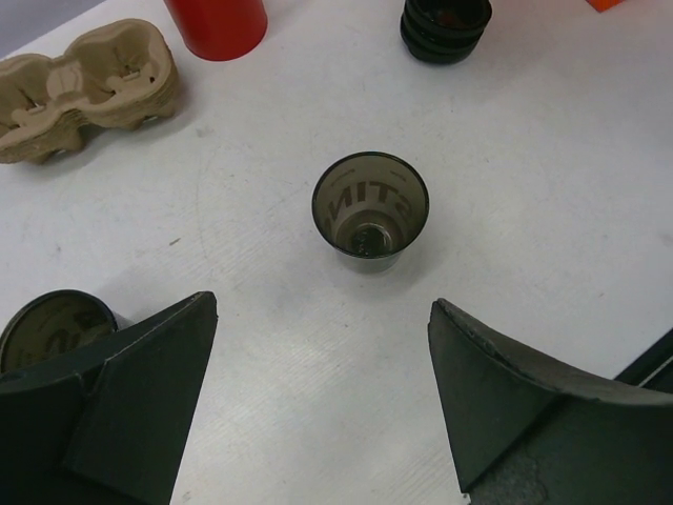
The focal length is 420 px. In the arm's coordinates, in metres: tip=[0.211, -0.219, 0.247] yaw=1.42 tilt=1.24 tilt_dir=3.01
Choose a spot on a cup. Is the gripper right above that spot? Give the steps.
Cup: at (370, 205)
Spot straight below the gripper: (344, 367)
Gap right in the picture ~ 0.025 m
Gap up in the picture ~ 0.142 m
Picture right, in the arm's axes = (cos(yaw), sin(yaw)) = (cos(1.42), sin(1.42)) = (0.150, 0.989)
Picture up, in the arm's axes = (-sin(yaw), cos(yaw)) = (-0.989, 0.150)
Move = gap right * picture right + gap up * picture up = 0.025 * (0.150, 0.989) + 0.142 * (-0.989, 0.150) = (-0.137, 0.046) m
Target = tip + move = (0.211, -0.219) + (-0.137, 0.046) = (0.074, -0.173) m
Distance to move = sqrt((-0.137)**2 + 0.046**2) = 0.145 m
Lined up (within 0.02 m)? 0.145 >= 0.02, so no
